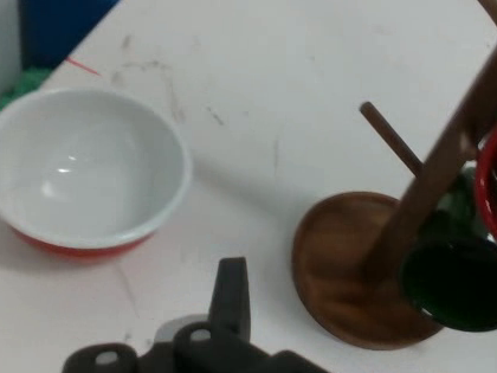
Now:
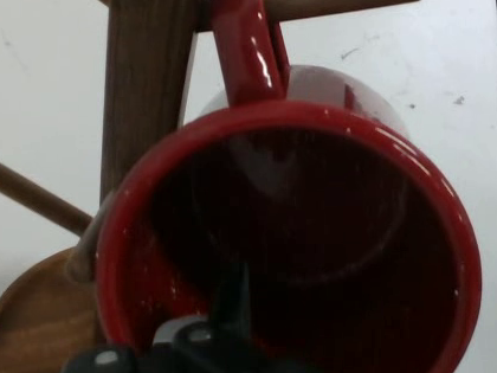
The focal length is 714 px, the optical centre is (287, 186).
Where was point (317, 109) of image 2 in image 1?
out of view
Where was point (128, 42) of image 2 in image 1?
out of view
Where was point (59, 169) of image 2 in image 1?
[340, 145]
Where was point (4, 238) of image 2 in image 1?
[305, 180]
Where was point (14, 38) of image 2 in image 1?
[315, 54]
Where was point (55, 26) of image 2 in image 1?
[341, 51]
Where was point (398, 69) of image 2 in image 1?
out of view
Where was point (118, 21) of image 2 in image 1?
out of view
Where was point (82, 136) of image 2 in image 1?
[355, 126]
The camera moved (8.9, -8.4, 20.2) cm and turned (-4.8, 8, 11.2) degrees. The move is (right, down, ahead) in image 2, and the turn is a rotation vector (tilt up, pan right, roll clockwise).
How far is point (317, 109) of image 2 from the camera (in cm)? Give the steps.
In image 1: out of view, so can't triangulate
Depth by eye ≈ 16.9 cm
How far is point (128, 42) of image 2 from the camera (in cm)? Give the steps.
In image 1: out of view, so can't triangulate
Depth by eye ≈ 19.3 cm
